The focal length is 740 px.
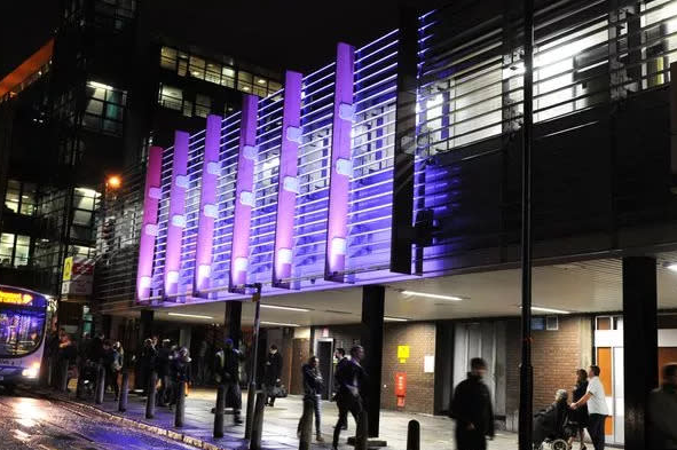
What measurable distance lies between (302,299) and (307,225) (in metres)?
3.14

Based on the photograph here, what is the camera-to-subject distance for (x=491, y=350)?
2187 cm

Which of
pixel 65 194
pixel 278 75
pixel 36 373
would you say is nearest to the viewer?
pixel 36 373

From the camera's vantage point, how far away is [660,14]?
11.9 metres

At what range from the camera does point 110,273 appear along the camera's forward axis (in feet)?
100

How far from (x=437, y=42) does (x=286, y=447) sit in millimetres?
8590

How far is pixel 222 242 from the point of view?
877 inches

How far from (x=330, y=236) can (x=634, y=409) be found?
737cm

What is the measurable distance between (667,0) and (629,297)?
15.1 feet

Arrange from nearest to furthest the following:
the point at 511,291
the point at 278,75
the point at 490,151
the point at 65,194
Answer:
the point at 490,151
the point at 511,291
the point at 65,194
the point at 278,75

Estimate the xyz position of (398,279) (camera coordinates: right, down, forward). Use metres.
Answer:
(1.19, 1.10, 14.76)

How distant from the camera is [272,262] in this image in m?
19.5

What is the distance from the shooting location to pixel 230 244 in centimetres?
2183

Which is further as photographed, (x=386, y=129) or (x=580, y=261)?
(x=386, y=129)

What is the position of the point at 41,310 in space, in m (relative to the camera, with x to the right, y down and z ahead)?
(-9.70, 2.81, 24.10)

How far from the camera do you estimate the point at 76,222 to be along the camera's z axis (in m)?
48.4

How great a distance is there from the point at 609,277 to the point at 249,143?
35.3ft

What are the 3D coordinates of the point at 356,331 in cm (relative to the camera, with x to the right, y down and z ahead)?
(70, 405, 2798)

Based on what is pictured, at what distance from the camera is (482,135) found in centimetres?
1509

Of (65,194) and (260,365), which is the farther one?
(65,194)

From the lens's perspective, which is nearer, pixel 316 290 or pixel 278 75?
pixel 316 290

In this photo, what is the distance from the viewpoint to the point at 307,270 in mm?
17780

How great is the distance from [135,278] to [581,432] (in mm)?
17790
